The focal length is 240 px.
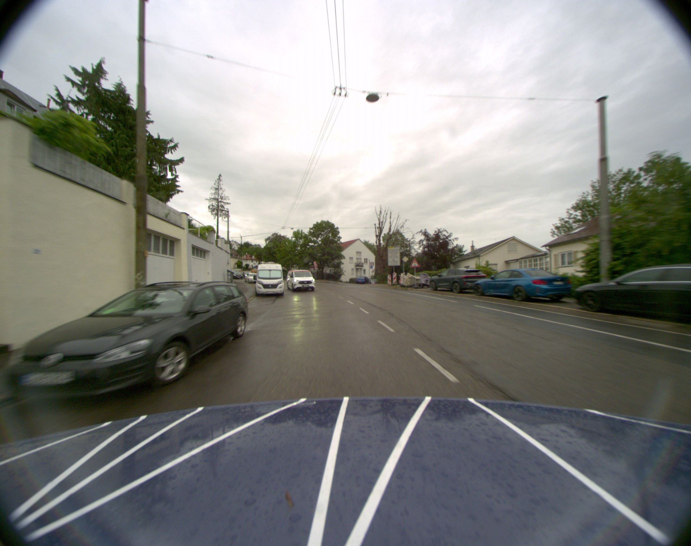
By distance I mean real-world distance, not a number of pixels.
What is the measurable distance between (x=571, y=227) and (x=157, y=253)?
134 ft

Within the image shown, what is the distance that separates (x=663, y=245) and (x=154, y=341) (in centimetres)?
1371

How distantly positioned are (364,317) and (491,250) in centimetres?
3297

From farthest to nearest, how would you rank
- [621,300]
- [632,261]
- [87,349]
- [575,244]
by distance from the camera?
[575,244] → [632,261] → [621,300] → [87,349]

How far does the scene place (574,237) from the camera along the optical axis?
75.6 feet

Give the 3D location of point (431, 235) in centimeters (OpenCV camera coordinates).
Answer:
(1537, -735, 4406)

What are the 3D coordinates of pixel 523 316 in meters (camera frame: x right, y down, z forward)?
(6.12, 1.39, 8.39)

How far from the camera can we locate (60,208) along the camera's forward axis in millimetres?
5810

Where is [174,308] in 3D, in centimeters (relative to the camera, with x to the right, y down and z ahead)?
(-388, 73, 546)

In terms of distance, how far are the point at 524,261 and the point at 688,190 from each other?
25.1m

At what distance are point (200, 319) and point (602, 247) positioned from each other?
1441 centimetres

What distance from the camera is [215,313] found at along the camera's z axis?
5091 millimetres

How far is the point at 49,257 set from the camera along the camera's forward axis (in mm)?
5522

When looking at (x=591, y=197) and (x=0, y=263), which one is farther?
(x=591, y=197)

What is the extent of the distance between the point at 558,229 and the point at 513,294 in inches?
1285

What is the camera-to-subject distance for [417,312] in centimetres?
972

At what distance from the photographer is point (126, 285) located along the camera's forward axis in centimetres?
775

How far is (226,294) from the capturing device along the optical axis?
6035 millimetres

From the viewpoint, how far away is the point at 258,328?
310 inches

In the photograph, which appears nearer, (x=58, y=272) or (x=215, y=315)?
(x=215, y=315)

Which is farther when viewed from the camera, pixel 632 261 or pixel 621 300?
pixel 632 261

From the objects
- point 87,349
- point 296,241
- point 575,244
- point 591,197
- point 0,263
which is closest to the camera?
point 87,349

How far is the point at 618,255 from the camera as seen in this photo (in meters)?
9.84
